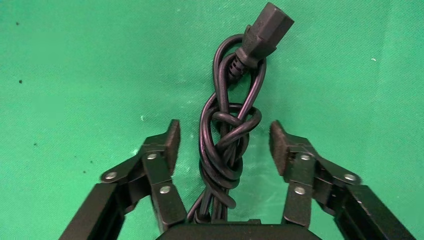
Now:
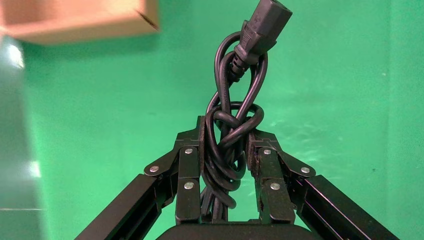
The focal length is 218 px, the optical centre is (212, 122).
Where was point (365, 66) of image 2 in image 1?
[348, 46]
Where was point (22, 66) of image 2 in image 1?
out of view
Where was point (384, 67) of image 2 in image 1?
[374, 50]
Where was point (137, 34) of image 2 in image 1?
out of view
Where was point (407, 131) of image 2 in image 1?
[389, 146]
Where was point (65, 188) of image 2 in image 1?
out of view
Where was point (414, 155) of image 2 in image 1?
[393, 179]
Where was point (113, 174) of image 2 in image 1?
out of view
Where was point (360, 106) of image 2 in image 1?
[333, 105]
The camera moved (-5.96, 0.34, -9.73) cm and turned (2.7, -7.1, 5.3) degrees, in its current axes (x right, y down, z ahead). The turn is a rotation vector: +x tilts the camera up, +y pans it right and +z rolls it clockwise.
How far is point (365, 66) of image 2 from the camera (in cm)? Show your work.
Same point in image 1: (348, 46)
Lens distortion: small
Corrected for the turn = (348, 46) rotated by (-2.7, 7.1, -5.3) degrees = (378, 37)
Disparity in y = 37 - 66 = -29 px
Pixels from centre = 37 - 122 = -85 px
Depth = (focal length * move down - pixels from centre * move ahead) / disparity = (218 * 0.34 - (-85) * (-9.73)) / (-29) = (74.12 - 827.05) / (-29) = -752.93 / (-29) = 26.0 cm
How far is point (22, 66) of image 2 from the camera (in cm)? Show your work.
Same point in image 1: out of view, so can't triangulate
Estimated depth ≈ 30.8 cm
